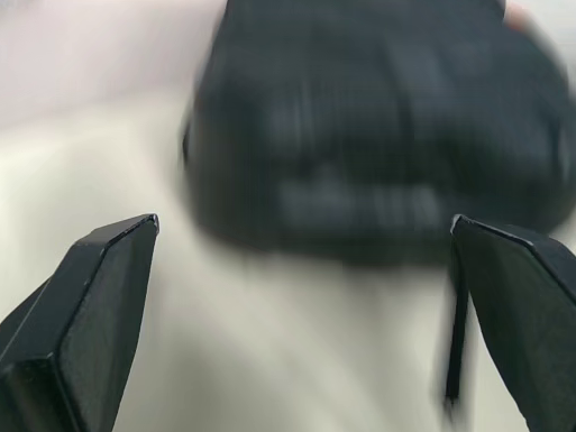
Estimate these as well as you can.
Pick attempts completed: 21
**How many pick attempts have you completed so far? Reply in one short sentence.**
I have completed 21 pick attempts.

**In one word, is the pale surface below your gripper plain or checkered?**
Plain

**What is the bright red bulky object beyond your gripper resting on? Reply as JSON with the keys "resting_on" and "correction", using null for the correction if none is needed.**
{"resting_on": "a pale surface", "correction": "The bulky object is black or very dark, not bright red."}

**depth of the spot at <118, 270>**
7.9 cm.

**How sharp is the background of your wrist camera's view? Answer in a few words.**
Very blurry, out of focus.

